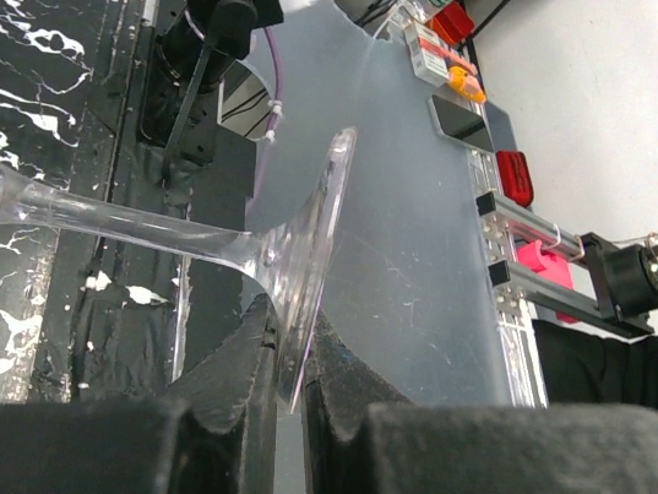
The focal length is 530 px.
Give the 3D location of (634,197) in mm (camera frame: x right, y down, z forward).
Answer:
(1222, -197, 2185)

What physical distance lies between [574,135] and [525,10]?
0.852m

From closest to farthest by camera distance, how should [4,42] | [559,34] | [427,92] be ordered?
[4,42], [427,92], [559,34]

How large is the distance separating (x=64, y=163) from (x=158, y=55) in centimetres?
14.1

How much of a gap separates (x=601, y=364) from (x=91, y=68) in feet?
2.963

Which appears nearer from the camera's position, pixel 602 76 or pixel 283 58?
pixel 283 58

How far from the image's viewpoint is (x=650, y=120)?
7.331ft

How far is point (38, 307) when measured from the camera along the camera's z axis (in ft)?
1.075

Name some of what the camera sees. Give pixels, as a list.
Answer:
- wine glass (131, 224)

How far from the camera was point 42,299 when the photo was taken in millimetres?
330

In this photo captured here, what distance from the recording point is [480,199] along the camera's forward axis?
77.4 cm

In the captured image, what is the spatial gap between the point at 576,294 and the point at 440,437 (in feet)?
2.925

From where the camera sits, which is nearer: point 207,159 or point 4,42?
point 4,42

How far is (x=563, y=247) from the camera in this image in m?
0.881

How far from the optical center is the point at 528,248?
820 mm

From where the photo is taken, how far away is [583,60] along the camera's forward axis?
252.0cm

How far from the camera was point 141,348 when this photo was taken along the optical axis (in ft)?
1.198

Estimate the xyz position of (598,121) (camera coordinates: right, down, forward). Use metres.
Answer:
(1.185, -0.551, 2.387)
